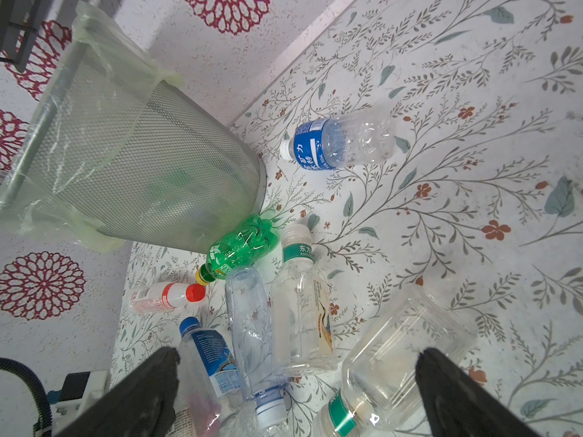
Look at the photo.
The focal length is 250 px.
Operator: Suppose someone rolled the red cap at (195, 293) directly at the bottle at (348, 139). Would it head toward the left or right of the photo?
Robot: Right.
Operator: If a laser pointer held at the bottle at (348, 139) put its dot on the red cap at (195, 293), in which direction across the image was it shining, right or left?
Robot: Left.
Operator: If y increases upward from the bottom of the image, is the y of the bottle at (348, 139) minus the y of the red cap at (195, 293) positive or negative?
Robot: Positive.
